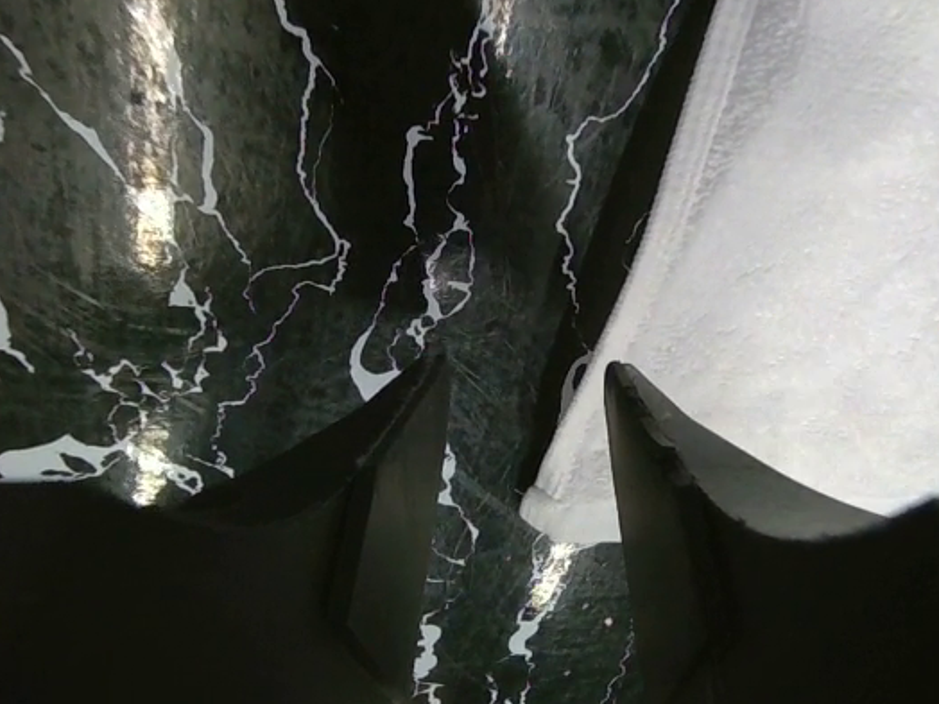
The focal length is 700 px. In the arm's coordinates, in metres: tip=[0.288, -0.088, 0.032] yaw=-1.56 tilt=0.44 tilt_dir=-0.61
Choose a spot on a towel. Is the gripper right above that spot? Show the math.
Towel: at (864, 292)
Spot straight below the gripper: (501, 324)
Offset right in the image: about 0.097 m
Offset up in the image: about 0.001 m
Image right, in the arm's axes = (cos(yaw), sin(yaw)) = (cos(-1.56), sin(-1.56)) = (0.011, -1.000)
Image up, in the arm's axes = (-sin(yaw), cos(yaw)) = (1.000, 0.011)
Move = offset right * image right + offset up * image up = 0.097 * (0.011, -1.000) + 0.001 * (1.000, 0.011) = (0.002, -0.097) m
Goal = tip + move = (0.288, -0.088) + (0.002, -0.097) = (0.290, -0.185) m
Length of the move = sqrt(0.002^2 + (-0.097)^2) = 0.097 m
Lined up (within 0.02 m)? 0.097 >= 0.02, so no
